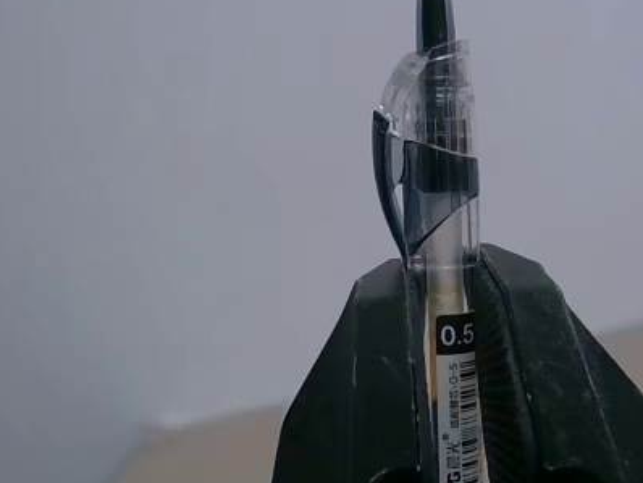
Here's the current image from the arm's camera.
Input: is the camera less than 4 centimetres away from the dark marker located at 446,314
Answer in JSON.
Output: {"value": false}
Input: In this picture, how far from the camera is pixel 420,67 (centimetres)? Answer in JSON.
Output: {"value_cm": 9.4}
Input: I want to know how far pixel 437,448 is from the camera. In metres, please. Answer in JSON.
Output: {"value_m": 0.096}
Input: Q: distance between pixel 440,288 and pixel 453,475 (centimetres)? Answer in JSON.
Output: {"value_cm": 2.8}
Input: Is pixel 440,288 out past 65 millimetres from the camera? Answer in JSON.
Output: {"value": true}
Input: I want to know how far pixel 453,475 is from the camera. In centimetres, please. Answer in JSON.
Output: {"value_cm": 9.5}
